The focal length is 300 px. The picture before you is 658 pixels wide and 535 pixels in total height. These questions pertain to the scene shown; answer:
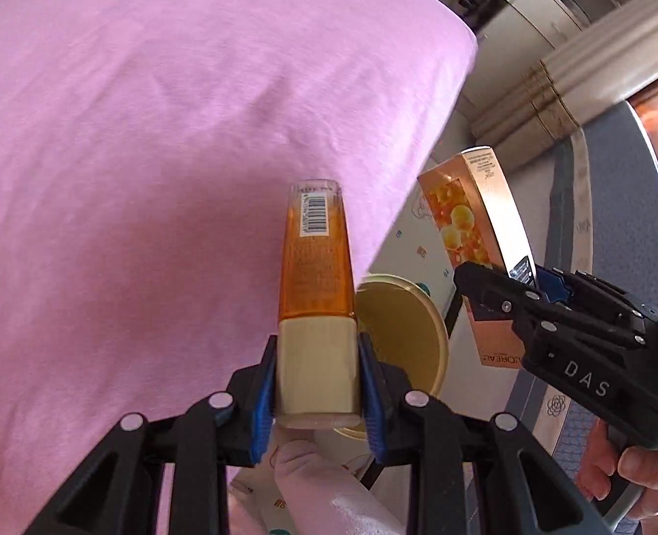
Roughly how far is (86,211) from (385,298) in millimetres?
527

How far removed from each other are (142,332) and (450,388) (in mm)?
719

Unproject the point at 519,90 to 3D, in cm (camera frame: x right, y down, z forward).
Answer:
(66.4, -60.9, 75.1)

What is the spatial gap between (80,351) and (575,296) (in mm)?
307

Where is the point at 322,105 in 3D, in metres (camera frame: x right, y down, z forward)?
(-0.004, -0.135, 0.224)

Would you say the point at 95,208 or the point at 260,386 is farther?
the point at 95,208

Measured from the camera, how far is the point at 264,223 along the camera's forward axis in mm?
193

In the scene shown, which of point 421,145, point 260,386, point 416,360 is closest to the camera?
point 260,386

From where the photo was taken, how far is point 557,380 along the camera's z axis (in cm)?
7.9

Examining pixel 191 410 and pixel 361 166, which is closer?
pixel 191 410

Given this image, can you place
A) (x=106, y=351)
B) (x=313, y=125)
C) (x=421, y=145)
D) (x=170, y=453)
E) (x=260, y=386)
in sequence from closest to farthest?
1. (x=170, y=453)
2. (x=260, y=386)
3. (x=106, y=351)
4. (x=313, y=125)
5. (x=421, y=145)

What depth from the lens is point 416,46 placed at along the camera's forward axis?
29.1cm

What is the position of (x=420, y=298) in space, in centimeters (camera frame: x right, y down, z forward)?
(16.3, 5.4, 51.6)

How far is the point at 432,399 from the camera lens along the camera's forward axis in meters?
0.074

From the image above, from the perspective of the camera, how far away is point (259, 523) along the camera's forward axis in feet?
1.340

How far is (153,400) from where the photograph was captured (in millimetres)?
146

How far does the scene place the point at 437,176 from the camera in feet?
0.493

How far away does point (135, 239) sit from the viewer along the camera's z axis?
16.4cm

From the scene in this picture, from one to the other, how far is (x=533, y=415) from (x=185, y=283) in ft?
1.789

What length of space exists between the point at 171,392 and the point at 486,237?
0.198m

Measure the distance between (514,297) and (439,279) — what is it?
79.7cm

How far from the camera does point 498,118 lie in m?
0.866

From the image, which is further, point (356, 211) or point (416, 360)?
point (416, 360)
